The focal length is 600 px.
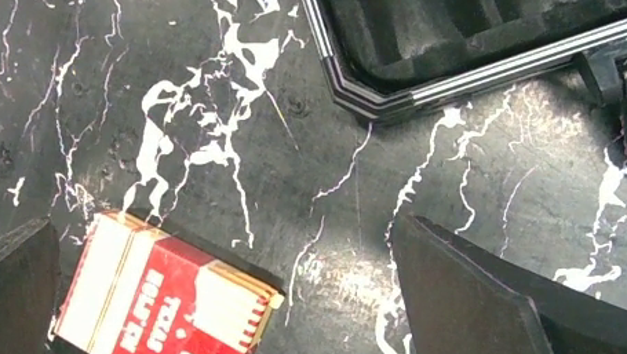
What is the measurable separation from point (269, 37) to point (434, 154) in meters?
0.090

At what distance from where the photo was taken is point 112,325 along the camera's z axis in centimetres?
27.4

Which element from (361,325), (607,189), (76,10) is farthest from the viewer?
(76,10)

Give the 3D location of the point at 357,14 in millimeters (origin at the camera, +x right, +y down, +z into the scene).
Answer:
(16, -62, 227)

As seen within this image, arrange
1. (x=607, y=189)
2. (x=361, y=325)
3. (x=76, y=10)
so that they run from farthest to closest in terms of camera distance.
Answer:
(x=76, y=10), (x=361, y=325), (x=607, y=189)

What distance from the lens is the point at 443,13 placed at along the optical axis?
24.6cm

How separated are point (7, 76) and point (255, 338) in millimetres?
192

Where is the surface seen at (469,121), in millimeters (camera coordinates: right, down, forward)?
(63, -23, 257)

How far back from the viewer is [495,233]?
0.258 m

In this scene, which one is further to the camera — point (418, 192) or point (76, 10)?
point (76, 10)

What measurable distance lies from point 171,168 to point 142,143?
0.066ft

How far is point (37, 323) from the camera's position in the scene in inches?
4.89

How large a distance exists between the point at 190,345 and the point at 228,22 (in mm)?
149

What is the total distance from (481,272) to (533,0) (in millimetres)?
169

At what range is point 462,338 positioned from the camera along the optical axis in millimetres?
111

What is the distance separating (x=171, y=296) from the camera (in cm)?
26.7

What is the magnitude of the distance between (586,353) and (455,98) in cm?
15.6

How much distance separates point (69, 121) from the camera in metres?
0.297

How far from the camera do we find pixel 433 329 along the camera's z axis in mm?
126

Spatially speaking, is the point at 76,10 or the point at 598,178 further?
the point at 76,10

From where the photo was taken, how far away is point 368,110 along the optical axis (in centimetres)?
21.3

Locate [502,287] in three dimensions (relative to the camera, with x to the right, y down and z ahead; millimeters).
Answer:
(29, 17, 99)
